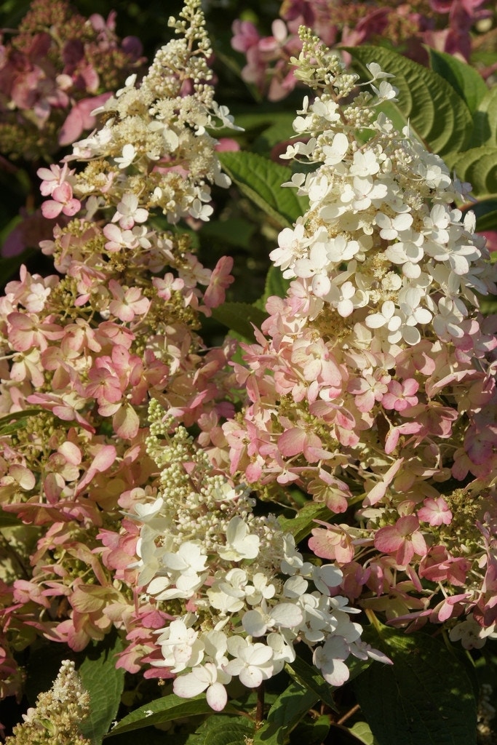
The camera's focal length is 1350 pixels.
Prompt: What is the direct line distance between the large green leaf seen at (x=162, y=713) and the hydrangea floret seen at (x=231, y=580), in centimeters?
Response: Around 12.8 cm, point to point.

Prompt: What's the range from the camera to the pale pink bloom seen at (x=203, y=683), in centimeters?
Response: I'd say 71.0 cm.

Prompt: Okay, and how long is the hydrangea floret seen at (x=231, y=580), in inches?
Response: Estimated 7.0 in.

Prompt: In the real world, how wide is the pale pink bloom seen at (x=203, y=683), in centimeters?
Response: About 2.7 cm across.

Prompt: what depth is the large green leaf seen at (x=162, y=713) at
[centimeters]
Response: Depth: 78.4 cm.

